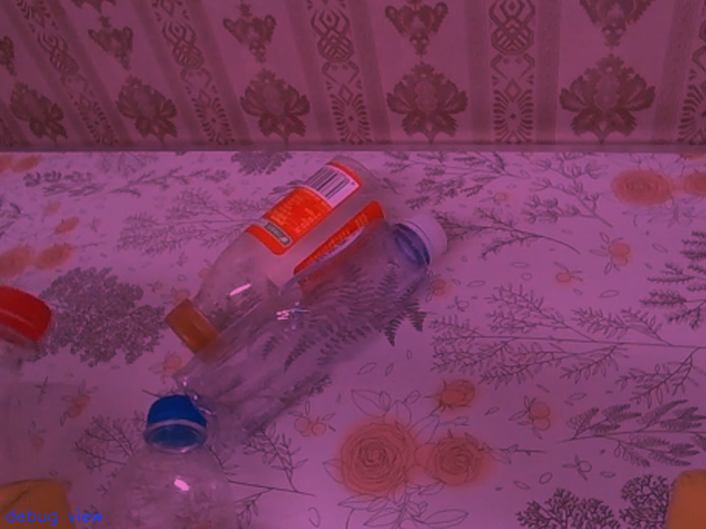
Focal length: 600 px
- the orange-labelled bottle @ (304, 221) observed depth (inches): 14.7
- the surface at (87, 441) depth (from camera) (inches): 14.2
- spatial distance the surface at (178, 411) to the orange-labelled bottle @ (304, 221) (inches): 5.3
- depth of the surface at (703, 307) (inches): 13.4
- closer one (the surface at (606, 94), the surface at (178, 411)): surface at (178, 411)
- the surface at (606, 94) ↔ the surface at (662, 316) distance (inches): 7.9
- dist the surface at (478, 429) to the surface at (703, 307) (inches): 6.0
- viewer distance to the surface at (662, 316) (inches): 13.5
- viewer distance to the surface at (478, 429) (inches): 12.5
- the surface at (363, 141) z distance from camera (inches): 21.9
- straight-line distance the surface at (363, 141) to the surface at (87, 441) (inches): 13.4
